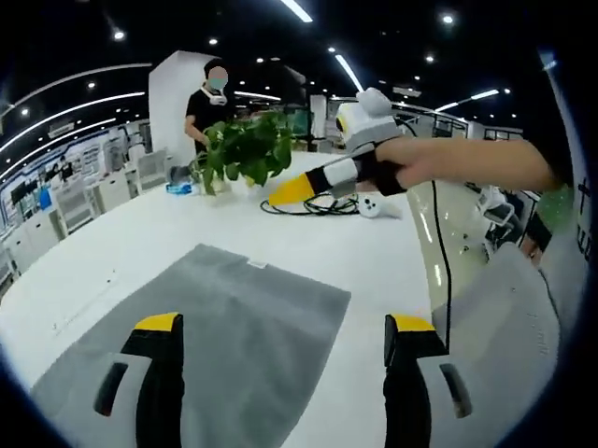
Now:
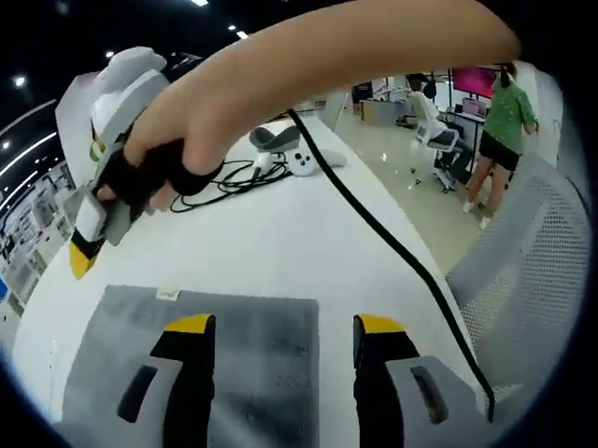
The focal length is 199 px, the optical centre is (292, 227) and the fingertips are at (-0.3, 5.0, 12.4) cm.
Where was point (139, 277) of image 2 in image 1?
[231, 246]
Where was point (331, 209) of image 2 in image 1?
[380, 247]
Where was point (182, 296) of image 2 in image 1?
[268, 267]
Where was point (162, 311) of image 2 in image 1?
[250, 273]
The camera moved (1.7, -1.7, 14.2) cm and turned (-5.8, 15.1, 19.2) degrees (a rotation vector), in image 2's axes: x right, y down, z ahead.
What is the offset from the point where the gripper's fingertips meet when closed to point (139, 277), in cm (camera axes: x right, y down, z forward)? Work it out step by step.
In image 1: (231, 246)
Lens distortion: too large to triangulate
Estimated depth: about 23.2 cm
Right of the camera: about -23.6 cm
Down from the camera: about 7.8 cm
From the fingertips = (right, down, depth) - fingertips = (-23.6, 7.8, 23.2) - (-0.3, 5.0, 12.4) = (-23.3, 2.8, 10.8) cm
Would closing now pinch that exact spot? no
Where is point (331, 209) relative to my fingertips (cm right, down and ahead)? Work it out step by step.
In image 1: (380, 247)
Lens distortion: too large to triangulate
Estimated depth: about 30.6 cm
Right of the camera = (x - centre x) * depth / focal length = (331 - 292) * 30.6 / 199 = 6.0 cm
Down from the camera = (y - centre y) * depth / focal length = (209 - 227) * 30.6 / 199 = -2.8 cm
From the fingertips = (right, down, depth) - fingertips = (6.0, -2.8, 30.6) - (-0.3, 5.0, 12.4) = (6.3, -7.8, 18.2) cm
Would closing now pinch that exact spot? no
